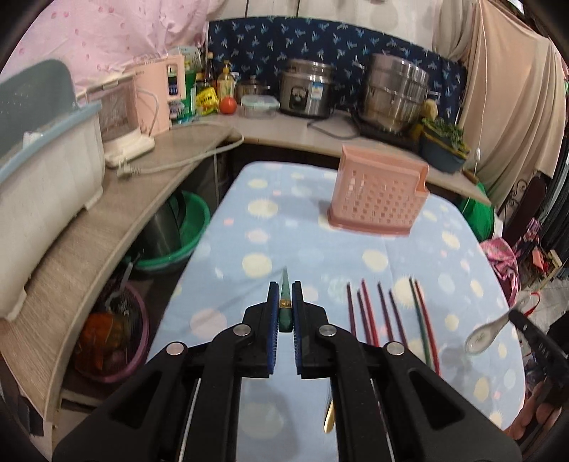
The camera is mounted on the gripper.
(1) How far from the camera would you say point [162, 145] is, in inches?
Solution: 18.9 inches.
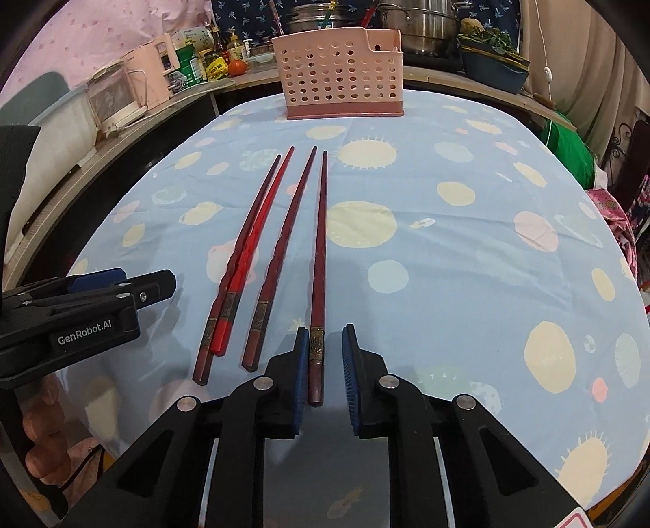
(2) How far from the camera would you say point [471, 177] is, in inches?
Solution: 8.0 inches.
